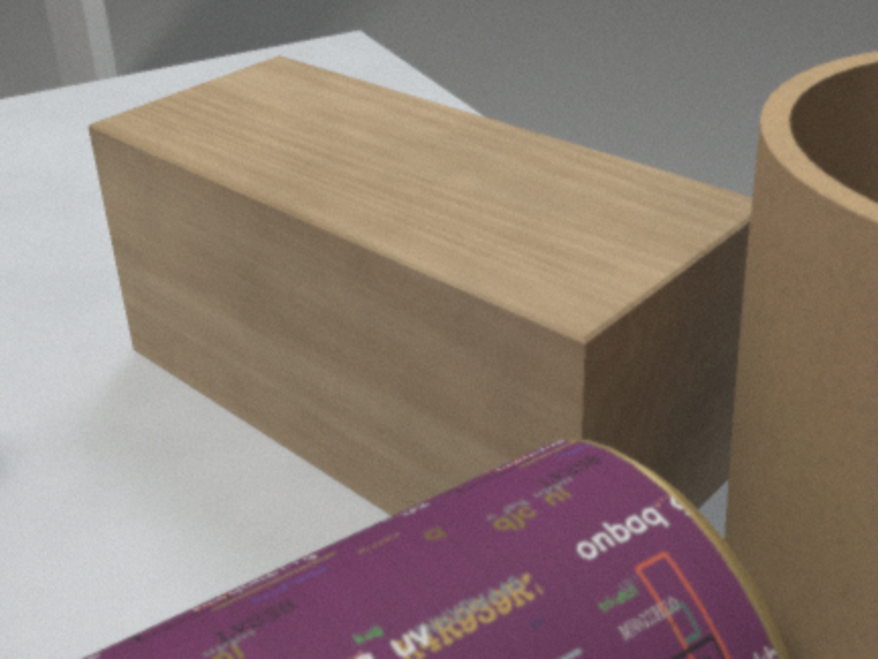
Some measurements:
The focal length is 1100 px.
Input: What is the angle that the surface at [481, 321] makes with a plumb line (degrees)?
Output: 0
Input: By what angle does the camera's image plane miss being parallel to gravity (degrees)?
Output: 34
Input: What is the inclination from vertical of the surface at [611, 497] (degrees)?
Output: 89
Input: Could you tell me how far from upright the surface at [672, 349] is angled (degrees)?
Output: 0
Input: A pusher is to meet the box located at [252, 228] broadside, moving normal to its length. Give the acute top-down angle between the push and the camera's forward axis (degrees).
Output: 42
